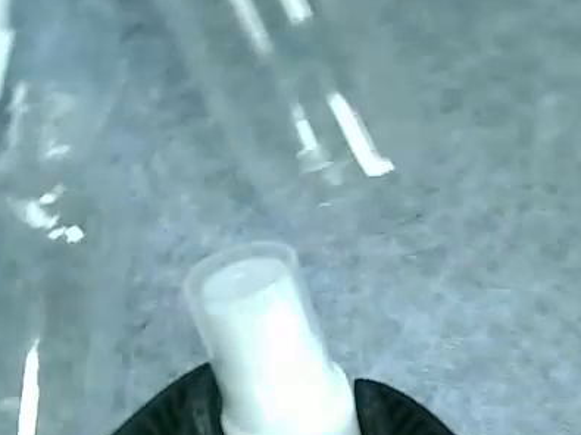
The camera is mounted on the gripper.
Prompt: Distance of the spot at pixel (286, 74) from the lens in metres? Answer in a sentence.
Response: The depth is 0.179 m.

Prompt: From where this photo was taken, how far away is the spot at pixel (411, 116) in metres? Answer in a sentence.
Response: The spot at pixel (411, 116) sits about 0.184 m away.

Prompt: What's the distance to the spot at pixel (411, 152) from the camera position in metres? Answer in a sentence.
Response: That's 0.186 m.

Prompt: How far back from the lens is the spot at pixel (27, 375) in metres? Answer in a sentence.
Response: It's about 0.197 m away.

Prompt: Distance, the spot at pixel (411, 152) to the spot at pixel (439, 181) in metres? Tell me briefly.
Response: Roughly 0.012 m in a straight line.

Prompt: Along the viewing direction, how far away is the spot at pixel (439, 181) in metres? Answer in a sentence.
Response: That's 0.189 m.

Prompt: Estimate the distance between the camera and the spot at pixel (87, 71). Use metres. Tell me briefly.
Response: Roughly 0.178 m from the viewpoint.

